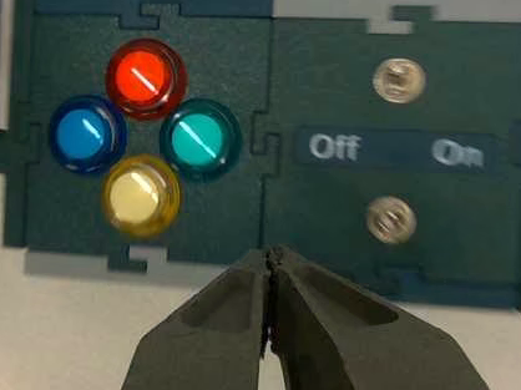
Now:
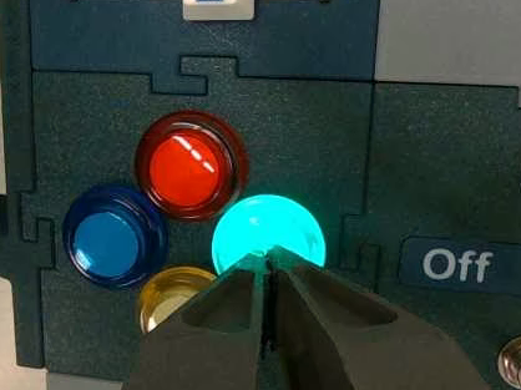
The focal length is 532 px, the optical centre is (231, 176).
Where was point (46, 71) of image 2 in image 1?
[45, 13]
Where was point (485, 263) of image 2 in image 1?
[354, 145]
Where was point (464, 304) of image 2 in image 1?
[341, 176]
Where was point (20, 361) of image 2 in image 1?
[5, 242]
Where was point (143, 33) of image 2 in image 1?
out of view
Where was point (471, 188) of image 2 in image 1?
[341, 90]
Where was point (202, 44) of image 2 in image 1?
out of view
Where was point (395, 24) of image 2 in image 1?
out of view
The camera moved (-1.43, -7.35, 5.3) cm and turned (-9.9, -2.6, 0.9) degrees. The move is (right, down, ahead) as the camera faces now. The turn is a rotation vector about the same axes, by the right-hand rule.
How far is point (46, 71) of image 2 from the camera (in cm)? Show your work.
Match in image 1: (45, 13)
Lens distortion: small
Without the rotation = (45, 13) rotated by (9.9, 2.6, -0.9) degrees = (56, -88)
Disparity in y = -88 - 71 = -159 px
Pixels from centre = -88 - 176 = -264 px
Depth = (focal length * move down - pixels from centre * move ahead) / disparity = (532 * (-7.35) - (-264) * 5.3) / (-159) = (-3910.2 - (-1399.2)) / (-159) = -2511 / (-159) = 15.8 cm
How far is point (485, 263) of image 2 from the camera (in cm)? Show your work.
Match in image 1: (354, 145)
Lens distortion: small
Without the rotation = (354, 145) rotated by (9.9, 2.6, -0.9) degrees = (382, 48)
Disparity in y = 48 - 263 = -215 px
Pixels from centre = 48 - 176 = -128 px
Depth = (focal length * move down - pixels from centre * move ahead) / disparity = (532 * (-7.35) - (-128) * 5.3) / (-215) = (-3910.2 - (-678.4)) / (-215) = -3231.8 / (-215) = 15.0 cm
